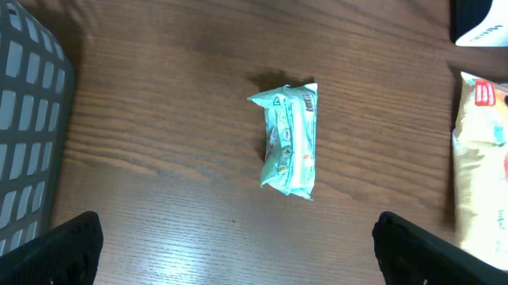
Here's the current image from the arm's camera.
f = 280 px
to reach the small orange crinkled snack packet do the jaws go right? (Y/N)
Y
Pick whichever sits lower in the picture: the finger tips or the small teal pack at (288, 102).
the finger tips
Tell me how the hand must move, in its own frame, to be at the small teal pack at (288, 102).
2.1 in right / 1.1 in down / 7.6 in forward
